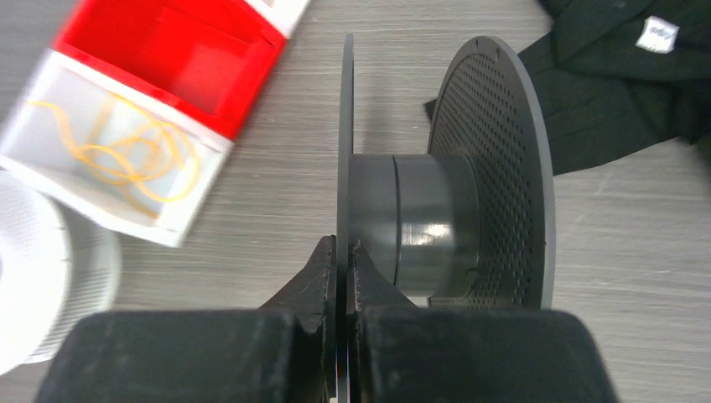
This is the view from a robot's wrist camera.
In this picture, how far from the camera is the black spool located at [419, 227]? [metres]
0.171 metres
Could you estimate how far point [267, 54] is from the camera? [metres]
0.366 metres
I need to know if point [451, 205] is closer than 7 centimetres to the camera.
No
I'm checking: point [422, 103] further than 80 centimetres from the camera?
No
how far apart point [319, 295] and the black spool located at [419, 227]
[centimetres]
9.3 centimetres
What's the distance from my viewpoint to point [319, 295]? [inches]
3.5 inches
